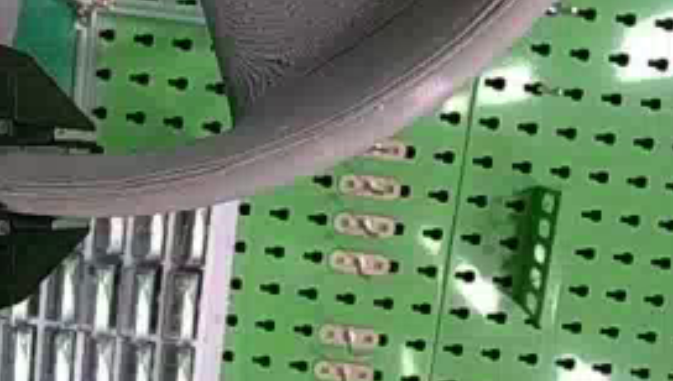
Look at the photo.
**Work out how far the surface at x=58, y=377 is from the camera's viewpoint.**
0.552 m

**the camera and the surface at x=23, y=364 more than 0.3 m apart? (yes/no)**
yes

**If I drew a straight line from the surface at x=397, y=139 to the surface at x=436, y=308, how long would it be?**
0.227 m

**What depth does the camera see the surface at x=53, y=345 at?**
0.546 m

